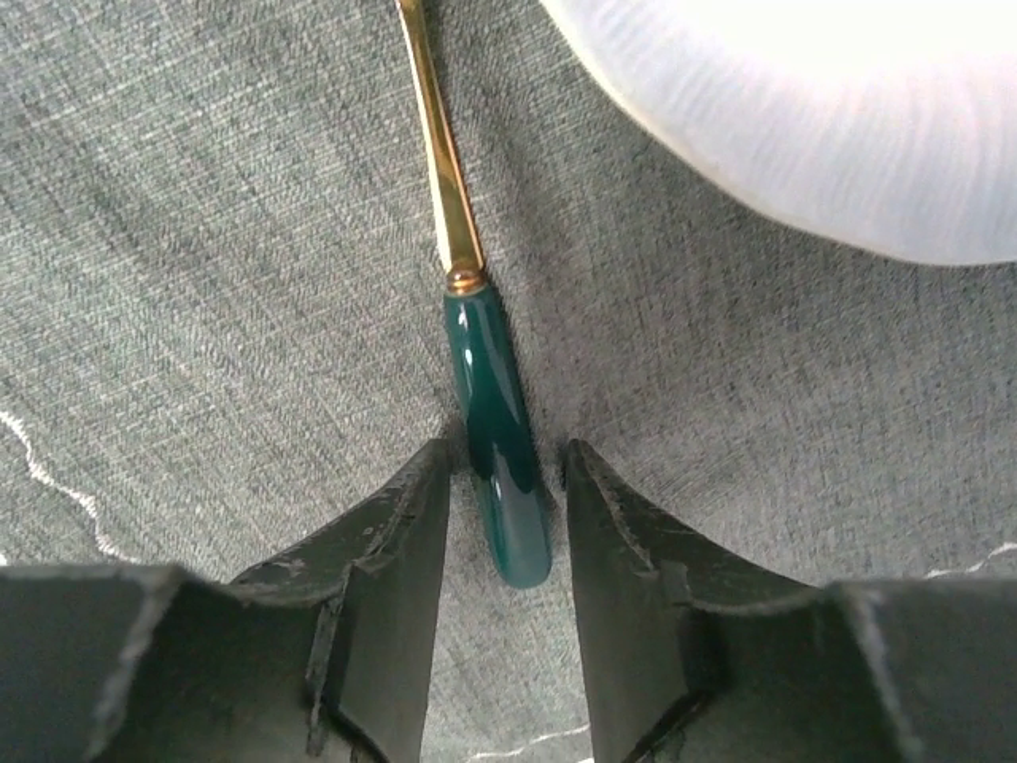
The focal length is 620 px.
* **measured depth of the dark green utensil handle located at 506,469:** 6 inches
